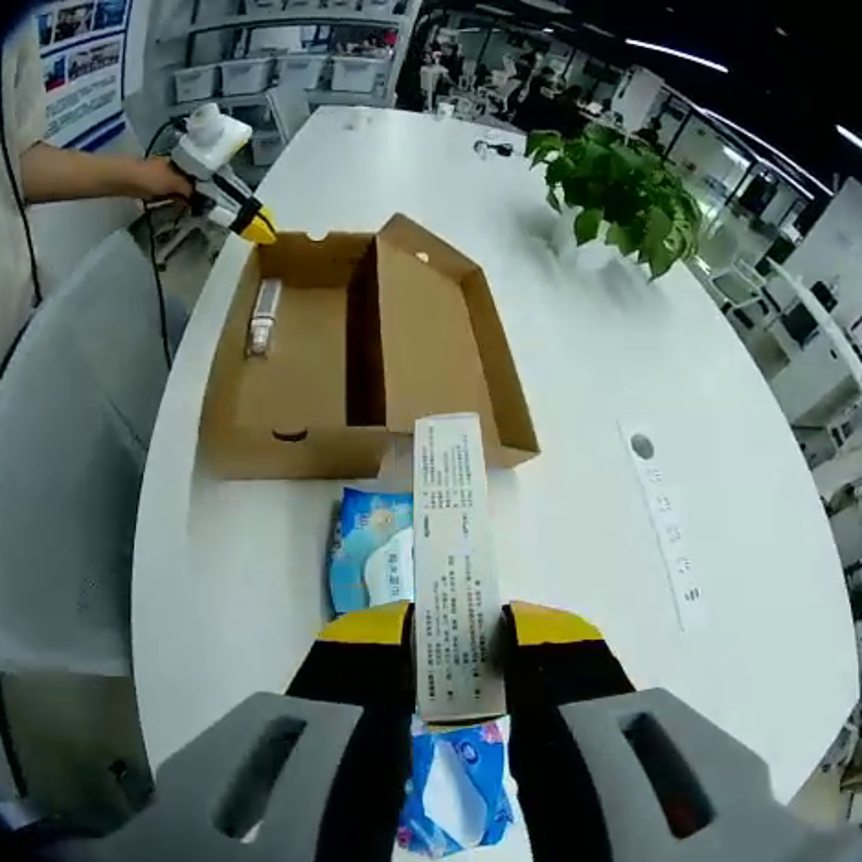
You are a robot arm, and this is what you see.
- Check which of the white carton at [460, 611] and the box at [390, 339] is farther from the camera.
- The box
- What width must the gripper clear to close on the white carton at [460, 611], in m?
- 0.025 m
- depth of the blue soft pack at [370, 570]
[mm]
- 278 mm
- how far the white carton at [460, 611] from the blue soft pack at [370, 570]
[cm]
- 19.0 cm
